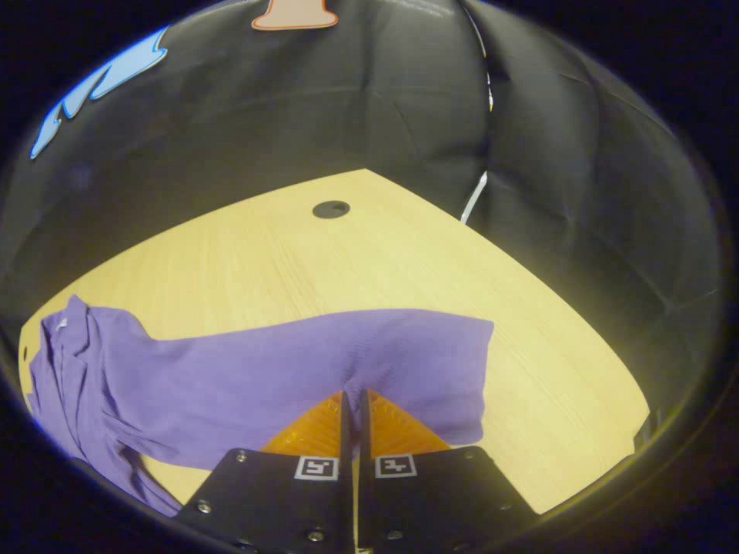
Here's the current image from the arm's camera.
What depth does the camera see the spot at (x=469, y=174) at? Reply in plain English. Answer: 18.7 inches or so.
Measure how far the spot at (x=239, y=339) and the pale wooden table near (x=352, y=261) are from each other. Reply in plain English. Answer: Looks like 5.5 inches.
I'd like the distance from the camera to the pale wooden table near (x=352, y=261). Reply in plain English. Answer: It's about 10.0 inches away.
